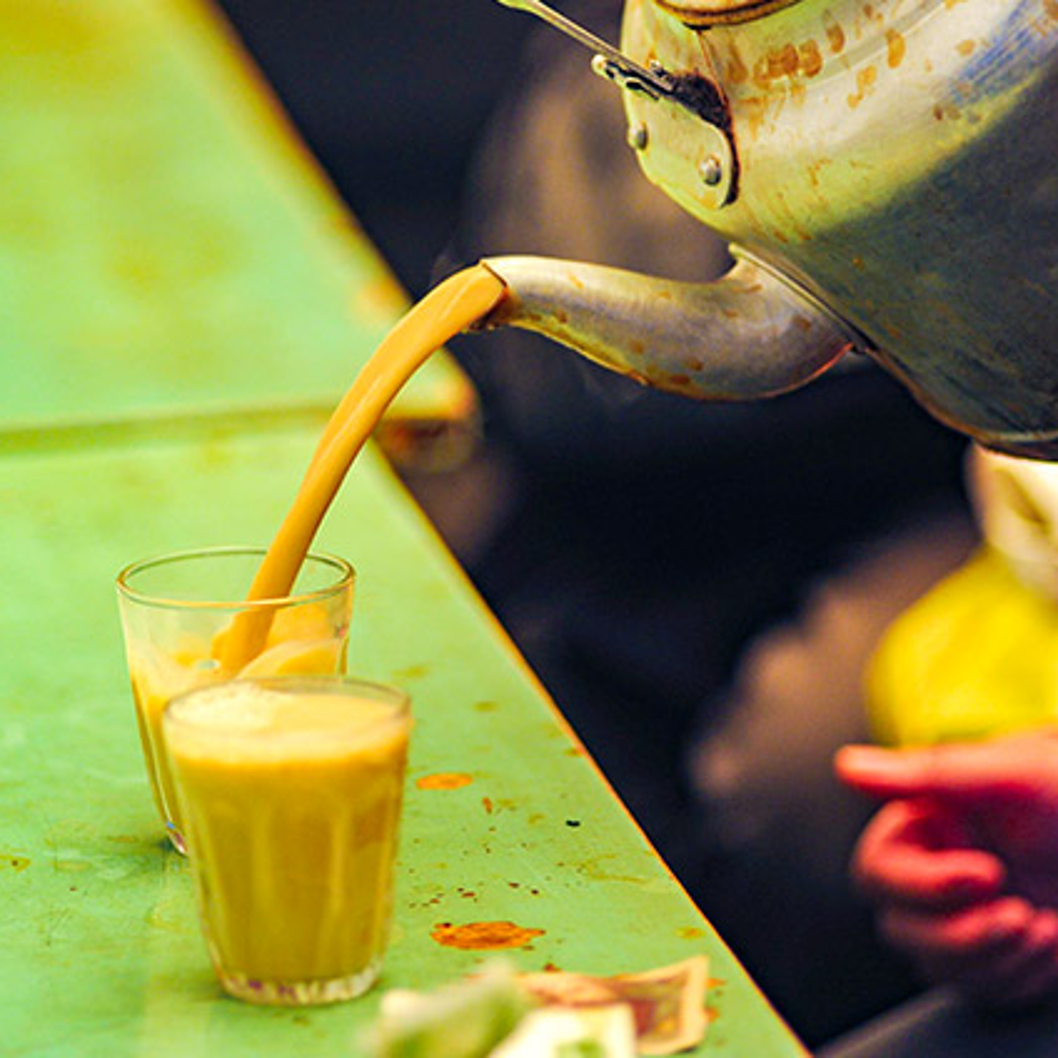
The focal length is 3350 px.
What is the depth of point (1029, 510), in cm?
137.2
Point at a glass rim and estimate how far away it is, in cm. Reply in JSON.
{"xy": [228, 605], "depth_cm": 88.6}
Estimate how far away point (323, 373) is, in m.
1.356
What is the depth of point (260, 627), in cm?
89.9
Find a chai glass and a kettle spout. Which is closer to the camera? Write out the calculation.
Chai glass: at (293, 829), depth ≈ 81.2 cm
Kettle spout: at (674, 325), depth ≈ 91.9 cm
Depths: 81.2 < 91.9
Answer: chai glass
